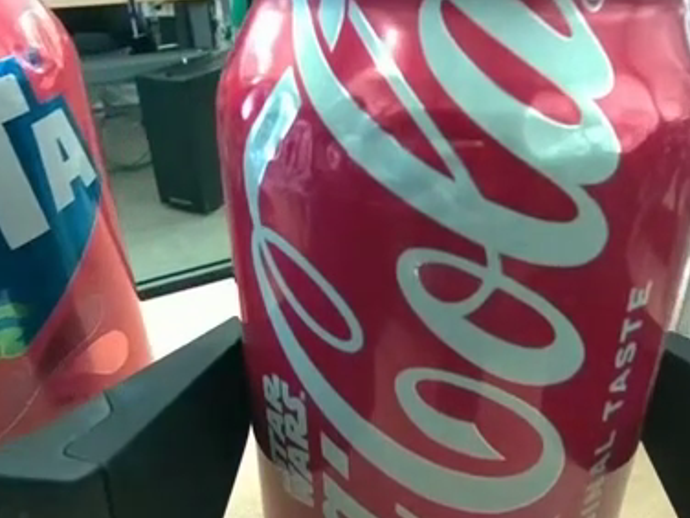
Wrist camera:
> Work out which of the spot at (685, 89) and the spot at (178, 15) is closer to the camera.
spot at (685, 89)
> I'm wondering how far the spot at (178, 15) is from the spot at (362, 204). (Unit: millimetres) Number only.
3033
> I'm wondering how far the spot at (307, 430) is from the spot at (246, 381). (Unit: millimetres) Number only.
19
> So how far away from us is the spot at (536, 316) in this picture? (Unit: millimetres) Number only.
64
> How far is the spot at (685, 89) located from the spot at (292, 515)? (Unit: millimetres) Number only.
77
> Need depth of the spot at (292, 515) from the camera. (Unit: millimetres) Number only.
90
> which is deeper the spot at (246, 381) or the spot at (362, 204)
spot at (246, 381)
> Estimate the camera's range to the spot at (307, 430). (Unit: millimetres) Number only.
79
